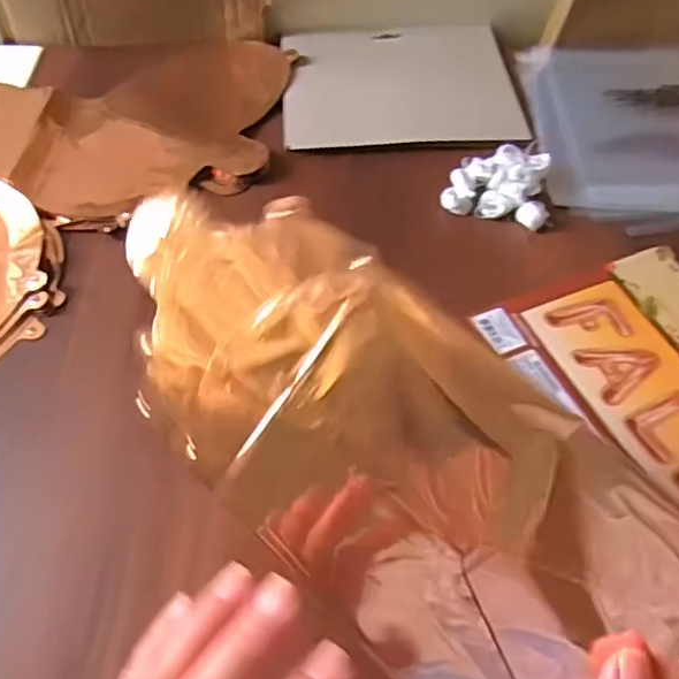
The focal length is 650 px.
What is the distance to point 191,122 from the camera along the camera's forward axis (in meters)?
0.550

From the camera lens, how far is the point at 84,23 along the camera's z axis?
2.007 feet

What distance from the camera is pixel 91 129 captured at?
0.536 meters

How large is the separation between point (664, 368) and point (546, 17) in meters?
0.366

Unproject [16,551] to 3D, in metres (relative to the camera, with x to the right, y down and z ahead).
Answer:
(-0.179, 0.117, 0.338)

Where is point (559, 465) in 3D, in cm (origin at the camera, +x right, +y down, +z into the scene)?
(8.3, 4.9, 25.6)

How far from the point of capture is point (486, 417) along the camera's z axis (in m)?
0.268

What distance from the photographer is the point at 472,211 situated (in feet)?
1.641

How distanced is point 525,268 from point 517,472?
0.241 metres

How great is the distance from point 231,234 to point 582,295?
271 mm

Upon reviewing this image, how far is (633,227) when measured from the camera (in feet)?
1.651

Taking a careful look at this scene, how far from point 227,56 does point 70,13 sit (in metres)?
0.154

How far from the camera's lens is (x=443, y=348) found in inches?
10.76

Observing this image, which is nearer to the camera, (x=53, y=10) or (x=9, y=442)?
(x=9, y=442)

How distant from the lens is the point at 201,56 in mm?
613

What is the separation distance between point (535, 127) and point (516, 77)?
0.068 metres

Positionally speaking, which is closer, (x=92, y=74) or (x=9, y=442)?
(x=9, y=442)

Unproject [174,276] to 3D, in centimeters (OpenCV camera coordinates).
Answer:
(-7.7, -2.9, 29.6)

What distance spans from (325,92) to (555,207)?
0.711 ft

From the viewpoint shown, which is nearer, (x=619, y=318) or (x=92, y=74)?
(x=619, y=318)

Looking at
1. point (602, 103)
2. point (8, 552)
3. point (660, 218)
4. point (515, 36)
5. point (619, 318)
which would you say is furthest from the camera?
point (515, 36)

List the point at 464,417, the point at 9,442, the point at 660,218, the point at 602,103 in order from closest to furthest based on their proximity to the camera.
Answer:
1. the point at 464,417
2. the point at 9,442
3. the point at 660,218
4. the point at 602,103

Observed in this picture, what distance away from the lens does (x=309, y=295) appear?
0.280 meters
